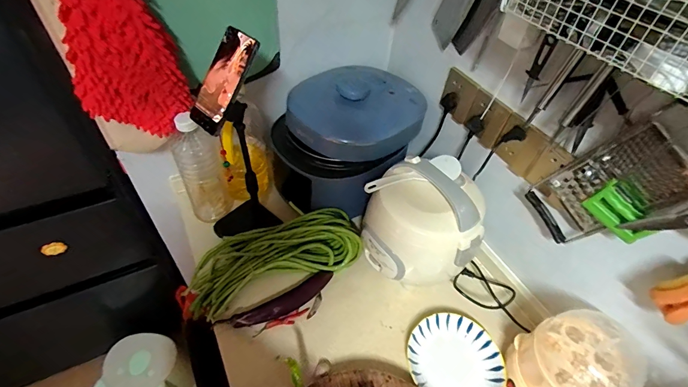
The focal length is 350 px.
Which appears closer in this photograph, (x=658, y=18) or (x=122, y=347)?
(x=658, y=18)

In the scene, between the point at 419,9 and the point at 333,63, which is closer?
the point at 419,9

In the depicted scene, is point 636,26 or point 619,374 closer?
point 636,26

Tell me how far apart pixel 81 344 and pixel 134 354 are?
0.323 meters

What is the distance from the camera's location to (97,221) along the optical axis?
90.8 centimetres

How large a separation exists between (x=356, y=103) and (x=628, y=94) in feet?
1.529

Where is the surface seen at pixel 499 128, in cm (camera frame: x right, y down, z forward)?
(29.1, -12.2, 65.2)

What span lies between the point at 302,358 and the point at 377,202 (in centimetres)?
32.4

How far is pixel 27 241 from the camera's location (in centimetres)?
84.4

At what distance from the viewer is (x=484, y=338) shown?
26.51 inches

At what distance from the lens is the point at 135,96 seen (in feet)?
1.937

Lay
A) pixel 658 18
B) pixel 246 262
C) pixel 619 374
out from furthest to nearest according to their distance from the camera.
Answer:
pixel 246 262, pixel 619 374, pixel 658 18

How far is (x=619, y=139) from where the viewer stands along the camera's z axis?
47.7 cm

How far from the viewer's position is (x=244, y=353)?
2.092 feet

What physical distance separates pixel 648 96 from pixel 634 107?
0.019 metres

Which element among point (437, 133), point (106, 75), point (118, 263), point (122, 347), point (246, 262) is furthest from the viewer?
point (122, 347)

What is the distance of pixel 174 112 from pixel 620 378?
829 mm

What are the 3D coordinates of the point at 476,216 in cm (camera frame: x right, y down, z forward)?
(24.3, 4.2, 64.2)

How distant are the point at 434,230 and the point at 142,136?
1.898ft

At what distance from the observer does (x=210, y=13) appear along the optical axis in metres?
0.826

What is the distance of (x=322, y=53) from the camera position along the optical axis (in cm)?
82.0

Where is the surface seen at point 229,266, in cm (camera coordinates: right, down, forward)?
(-22.7, 14.5, 69.0)

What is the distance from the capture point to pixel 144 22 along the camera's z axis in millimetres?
525
